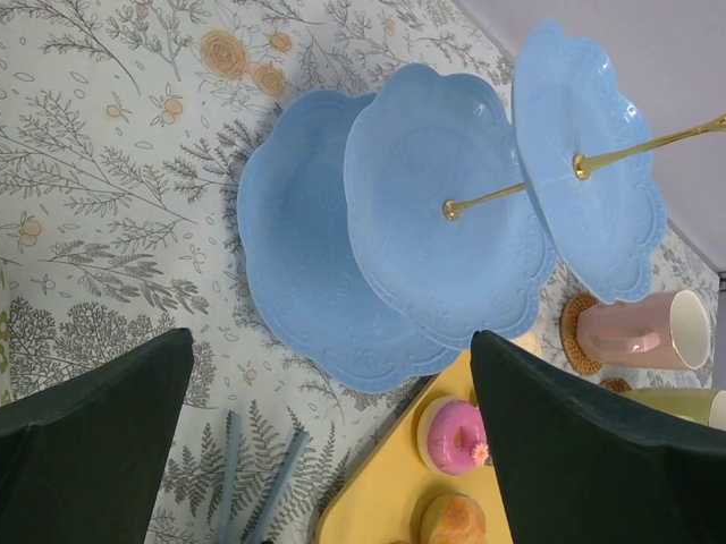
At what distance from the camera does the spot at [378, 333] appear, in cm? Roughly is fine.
About 42 cm from the camera.
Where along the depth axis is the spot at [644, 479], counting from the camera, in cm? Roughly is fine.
Its depth is about 7 cm.
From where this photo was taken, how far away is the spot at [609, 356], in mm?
Estimated at 554 mm.
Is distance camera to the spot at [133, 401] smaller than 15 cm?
Yes.
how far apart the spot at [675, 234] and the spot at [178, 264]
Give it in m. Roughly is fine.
Estimated: 0.77 m.
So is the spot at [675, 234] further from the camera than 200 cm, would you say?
No.
